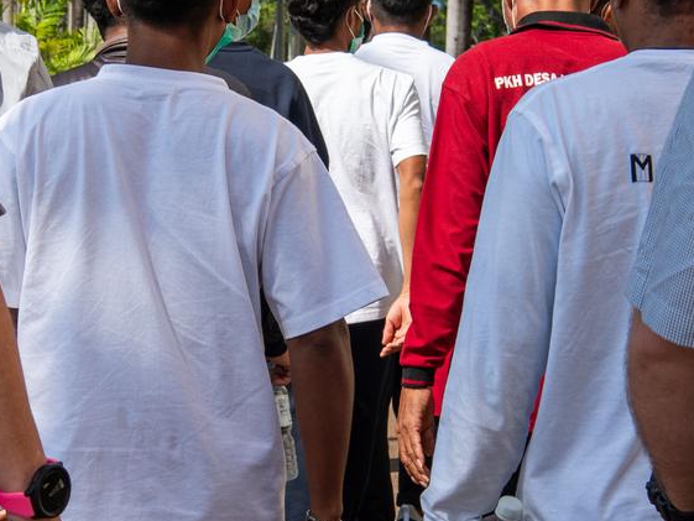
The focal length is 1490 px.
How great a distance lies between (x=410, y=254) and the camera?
20.1 feet

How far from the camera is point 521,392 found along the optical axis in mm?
2895

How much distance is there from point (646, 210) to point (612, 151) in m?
0.13

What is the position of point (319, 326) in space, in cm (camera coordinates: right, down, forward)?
(-6, 14, 323)

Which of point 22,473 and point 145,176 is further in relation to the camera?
point 145,176

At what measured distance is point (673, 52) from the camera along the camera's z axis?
2932 millimetres

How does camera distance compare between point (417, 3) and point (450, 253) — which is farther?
point (417, 3)

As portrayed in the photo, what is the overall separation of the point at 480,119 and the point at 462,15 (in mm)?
12631

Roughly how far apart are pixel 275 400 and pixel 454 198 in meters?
1.12

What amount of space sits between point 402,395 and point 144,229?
45.2 inches

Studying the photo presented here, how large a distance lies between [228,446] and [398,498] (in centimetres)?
432

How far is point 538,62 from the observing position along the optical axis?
175 inches

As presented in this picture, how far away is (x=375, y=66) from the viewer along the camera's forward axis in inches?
249

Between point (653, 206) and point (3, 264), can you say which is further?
point (3, 264)

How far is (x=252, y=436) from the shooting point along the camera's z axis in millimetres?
3168

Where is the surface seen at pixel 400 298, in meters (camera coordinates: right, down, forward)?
(0.22, 0.16, 6.09)

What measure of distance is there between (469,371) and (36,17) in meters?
14.1

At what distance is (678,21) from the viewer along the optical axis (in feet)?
9.76

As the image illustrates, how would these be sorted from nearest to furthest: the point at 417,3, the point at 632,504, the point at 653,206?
the point at 653,206 < the point at 632,504 < the point at 417,3

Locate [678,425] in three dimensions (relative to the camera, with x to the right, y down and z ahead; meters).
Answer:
(0.48, 0.24, 2.18)

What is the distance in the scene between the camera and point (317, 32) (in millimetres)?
6617

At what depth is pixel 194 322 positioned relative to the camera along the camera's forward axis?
313 cm

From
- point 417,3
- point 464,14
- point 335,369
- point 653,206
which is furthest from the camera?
point 464,14
